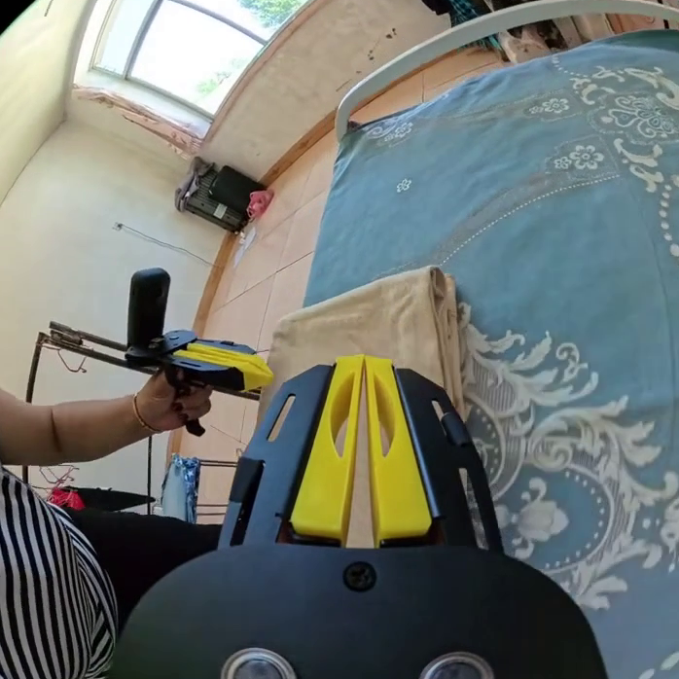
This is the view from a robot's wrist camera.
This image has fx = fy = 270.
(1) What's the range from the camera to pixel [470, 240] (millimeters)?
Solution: roughly 258 mm
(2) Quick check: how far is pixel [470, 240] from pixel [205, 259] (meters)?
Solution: roughly 3.890 m
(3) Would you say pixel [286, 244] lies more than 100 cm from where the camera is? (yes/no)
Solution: yes
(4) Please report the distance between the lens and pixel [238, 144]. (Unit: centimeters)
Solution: roughly 286.0 cm
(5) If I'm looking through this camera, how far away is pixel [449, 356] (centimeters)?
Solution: roughly 21.9 cm
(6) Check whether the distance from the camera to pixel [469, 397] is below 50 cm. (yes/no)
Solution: yes
